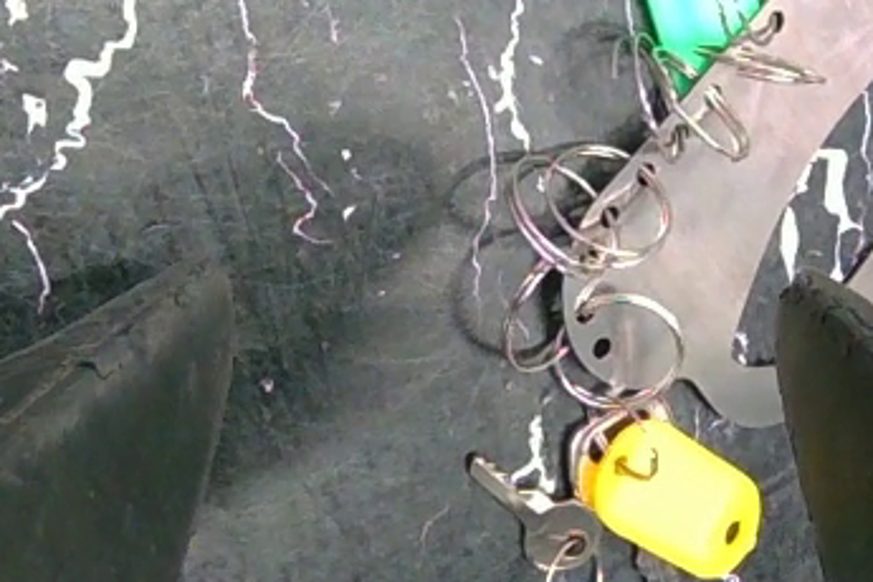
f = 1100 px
After turning this image 90 degrees to the right, is the yellow key at (x=659, y=487) in the bottom or top half? Return JSON. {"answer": "bottom"}
If a curtain were drawn across the photo starting from the right edge, would the yellow key at (x=659, y=487) be hidden before the centre is? Return JSON. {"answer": "yes"}
